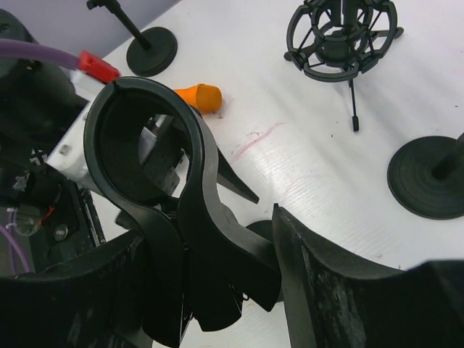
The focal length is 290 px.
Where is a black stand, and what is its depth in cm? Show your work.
Position in the image: (425, 170)
Edge pixels: (425, 137), (425, 217)
Size in pixels = 217 - 137 = 80 px
Physical size ~ 10.6 cm
Depth = focal length * physical size / size in pixels = 290 * 10.6 / 80 = 38.4 cm
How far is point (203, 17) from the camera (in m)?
0.581
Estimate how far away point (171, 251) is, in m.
0.099
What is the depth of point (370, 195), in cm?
38.5
